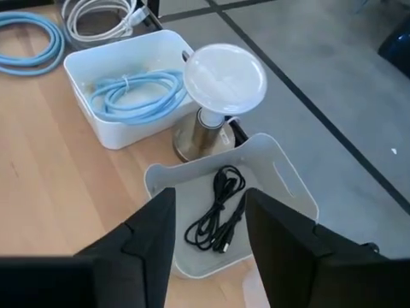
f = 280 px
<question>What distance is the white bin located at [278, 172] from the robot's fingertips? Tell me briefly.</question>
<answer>Around 307 millimetres to the white bin located at [278, 172].</answer>
